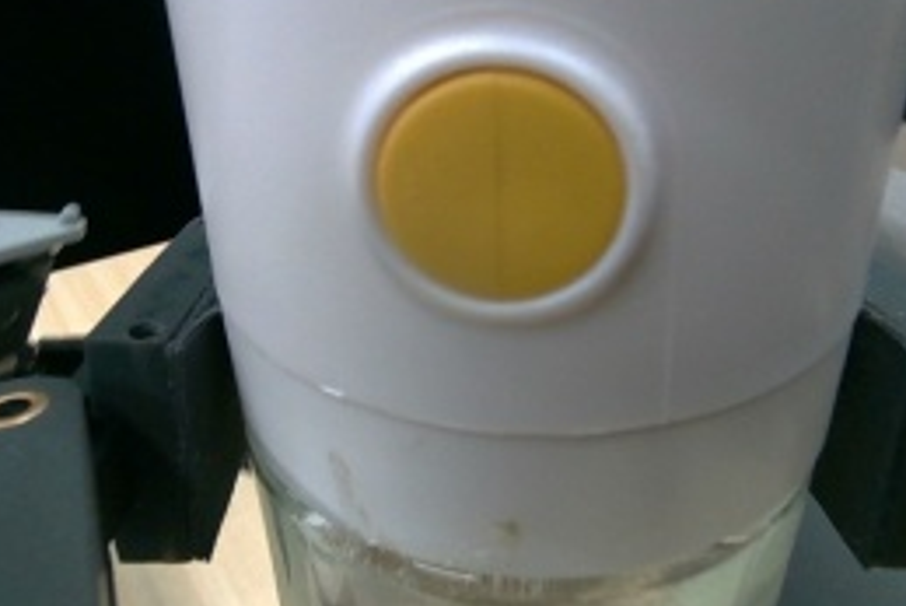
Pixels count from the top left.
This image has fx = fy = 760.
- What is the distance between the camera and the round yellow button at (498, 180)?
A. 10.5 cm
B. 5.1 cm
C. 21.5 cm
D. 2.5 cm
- B.
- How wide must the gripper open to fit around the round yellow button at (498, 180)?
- 1.7 cm
